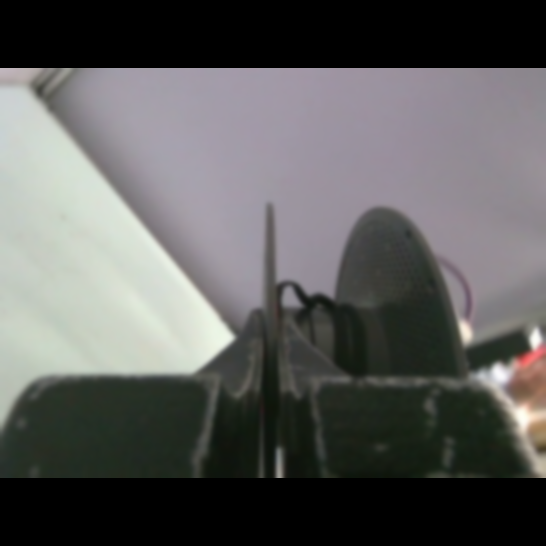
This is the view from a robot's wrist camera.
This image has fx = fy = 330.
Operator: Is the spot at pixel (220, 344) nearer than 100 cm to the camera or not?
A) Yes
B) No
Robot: A
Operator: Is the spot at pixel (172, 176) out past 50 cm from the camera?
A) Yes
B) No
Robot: A
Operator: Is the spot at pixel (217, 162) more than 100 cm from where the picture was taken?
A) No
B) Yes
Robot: A
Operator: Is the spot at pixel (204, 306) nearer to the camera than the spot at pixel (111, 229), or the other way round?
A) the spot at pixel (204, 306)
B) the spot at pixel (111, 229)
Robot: B
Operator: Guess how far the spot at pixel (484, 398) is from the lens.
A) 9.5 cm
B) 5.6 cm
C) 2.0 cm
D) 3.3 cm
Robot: D
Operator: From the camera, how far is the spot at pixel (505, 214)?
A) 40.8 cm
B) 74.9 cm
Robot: B
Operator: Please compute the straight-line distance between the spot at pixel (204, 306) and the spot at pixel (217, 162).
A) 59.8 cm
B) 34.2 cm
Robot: B
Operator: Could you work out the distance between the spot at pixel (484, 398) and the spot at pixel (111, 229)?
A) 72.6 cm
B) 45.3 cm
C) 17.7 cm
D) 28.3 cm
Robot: A
